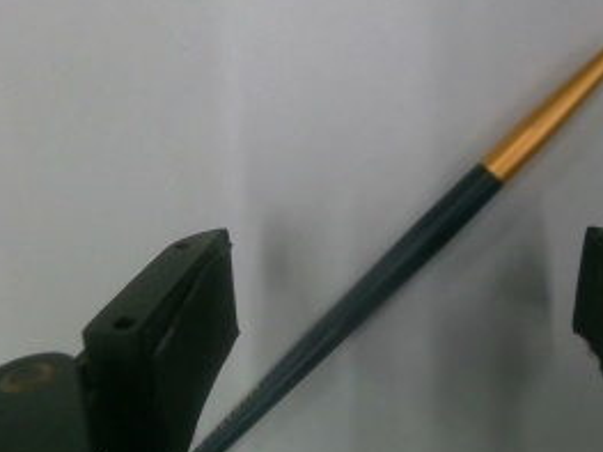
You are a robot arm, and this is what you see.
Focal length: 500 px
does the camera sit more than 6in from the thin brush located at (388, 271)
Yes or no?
No.
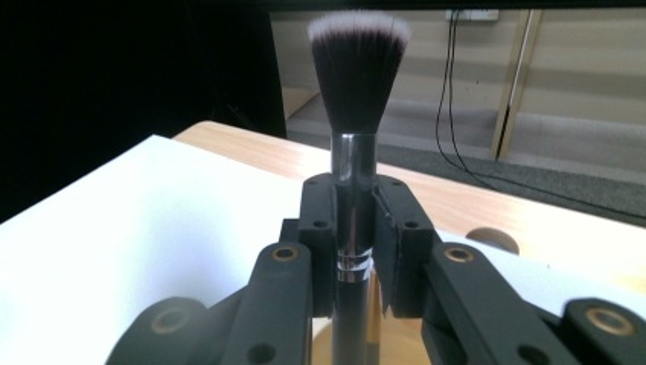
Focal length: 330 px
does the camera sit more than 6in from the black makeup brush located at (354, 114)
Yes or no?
No.
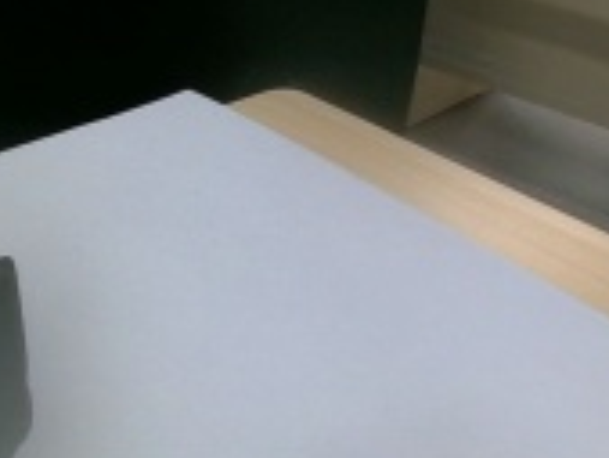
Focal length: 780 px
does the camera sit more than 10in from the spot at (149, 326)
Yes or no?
Yes.
